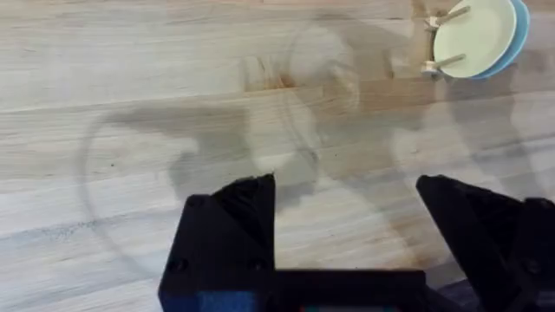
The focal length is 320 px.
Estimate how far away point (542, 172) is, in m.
0.59
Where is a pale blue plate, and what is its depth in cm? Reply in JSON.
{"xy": [488, 74], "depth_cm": 44.5}
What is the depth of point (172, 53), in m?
0.40
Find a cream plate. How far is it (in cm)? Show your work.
Location: (477, 35)
Opposite edges: (435, 39), (512, 39)
Span in pixels = 512 - 435 = 77 px
True span ≈ 10.7 cm
Depth = focal length × true span / span in pixels = 320 × 10.7 / 77 = 44.5 cm
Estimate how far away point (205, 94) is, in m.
0.42
